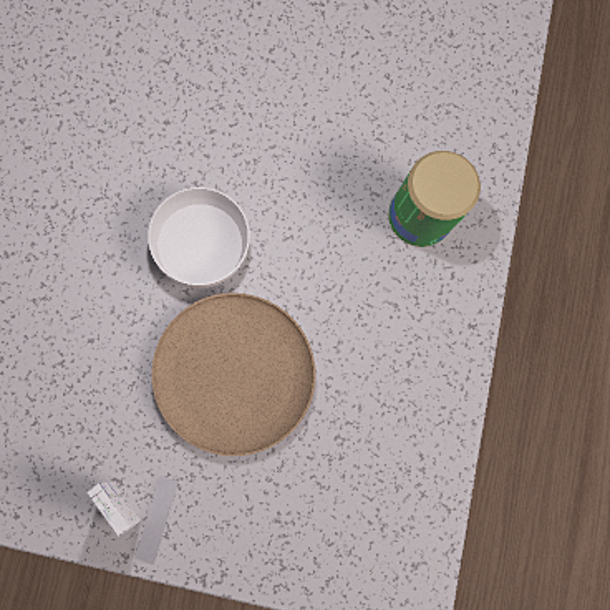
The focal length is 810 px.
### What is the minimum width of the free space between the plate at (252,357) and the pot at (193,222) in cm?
1.0

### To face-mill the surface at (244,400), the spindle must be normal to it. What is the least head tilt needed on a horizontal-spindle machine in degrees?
90

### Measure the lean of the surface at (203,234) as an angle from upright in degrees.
90

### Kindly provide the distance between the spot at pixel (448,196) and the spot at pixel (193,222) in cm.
28.0

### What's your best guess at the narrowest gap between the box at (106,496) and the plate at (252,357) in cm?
8.5

